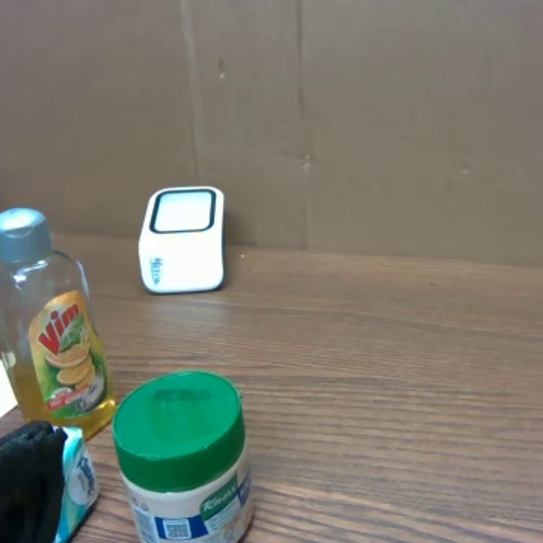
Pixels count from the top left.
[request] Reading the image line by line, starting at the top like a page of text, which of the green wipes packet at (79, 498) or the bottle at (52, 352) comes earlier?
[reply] the bottle
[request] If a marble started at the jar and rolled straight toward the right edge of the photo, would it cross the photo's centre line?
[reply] yes
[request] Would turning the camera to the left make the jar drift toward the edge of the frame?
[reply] no
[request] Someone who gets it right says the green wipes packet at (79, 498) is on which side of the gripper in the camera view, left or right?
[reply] left
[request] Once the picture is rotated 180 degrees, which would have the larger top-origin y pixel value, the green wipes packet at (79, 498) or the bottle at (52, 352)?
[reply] the bottle
